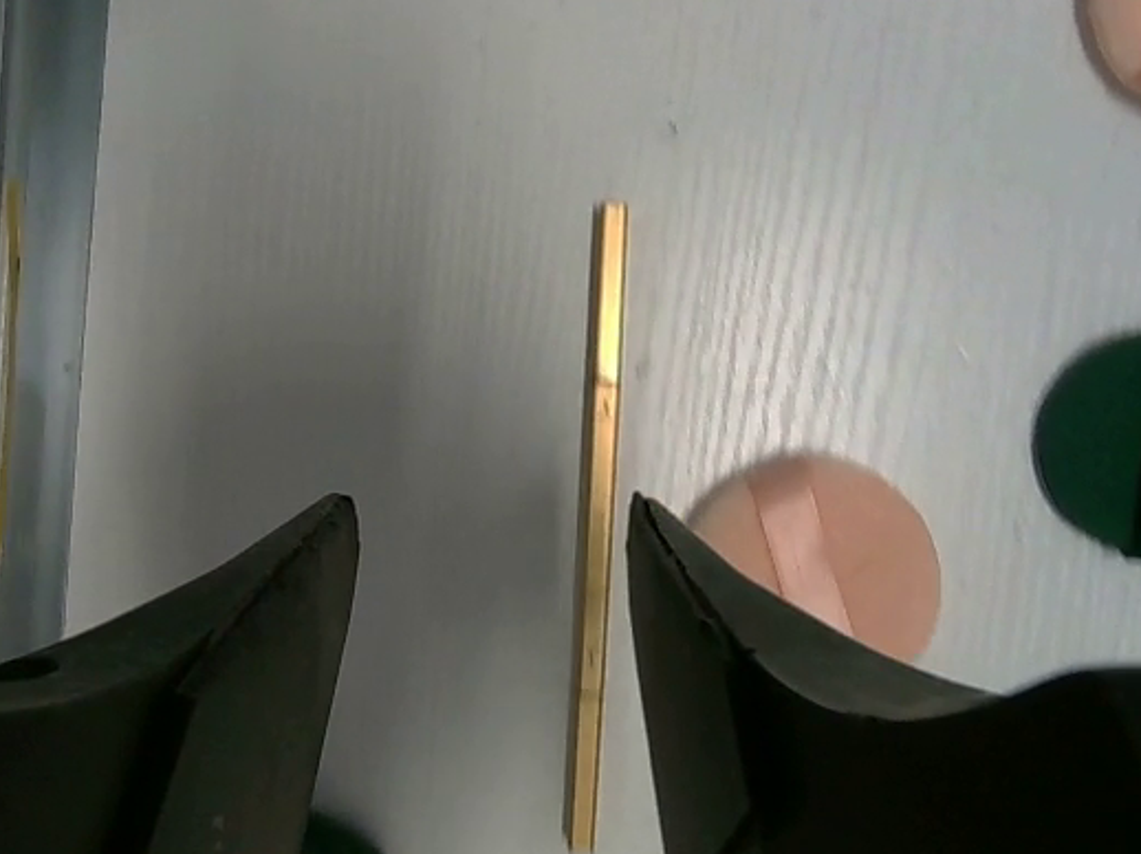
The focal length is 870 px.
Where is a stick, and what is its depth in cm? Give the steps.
Location: (595, 518)
Edges: (580, 853), (611, 200)
Span in the image = √((611 − 580)² + (853 − 200)²) = 654 px
Actual span ≈ 15.6 cm
Distance = focal length × actual span ÷ span in the image = 870 × 15.6 ÷ 654 = 20.8 cm
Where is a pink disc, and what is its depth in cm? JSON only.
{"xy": [813, 551], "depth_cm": 19.3}
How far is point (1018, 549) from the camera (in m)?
0.20
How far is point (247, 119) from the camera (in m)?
0.20
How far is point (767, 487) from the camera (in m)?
0.19
